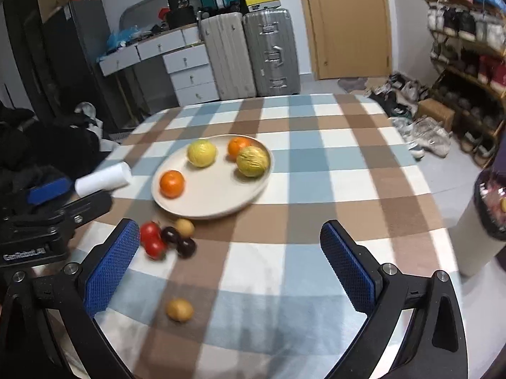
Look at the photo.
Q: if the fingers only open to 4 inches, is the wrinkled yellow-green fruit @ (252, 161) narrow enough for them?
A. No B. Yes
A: B
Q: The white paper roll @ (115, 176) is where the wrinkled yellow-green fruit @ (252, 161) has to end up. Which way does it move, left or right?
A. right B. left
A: B
